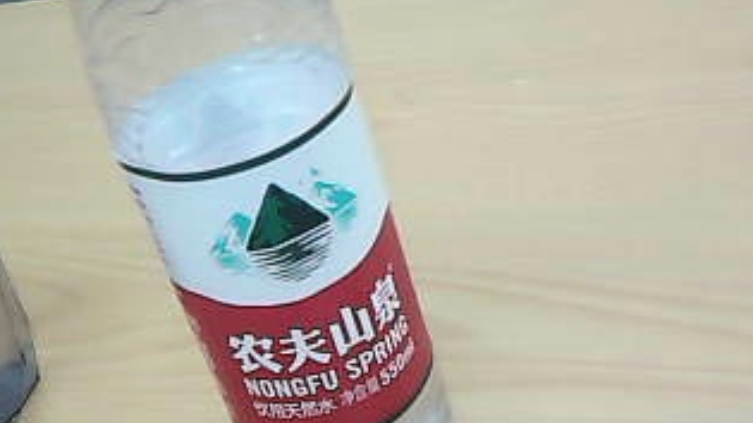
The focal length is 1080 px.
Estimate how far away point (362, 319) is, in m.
0.283
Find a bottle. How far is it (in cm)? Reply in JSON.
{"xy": [201, 8], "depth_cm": 24.0}
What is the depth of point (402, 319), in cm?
29.5
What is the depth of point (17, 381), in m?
0.414
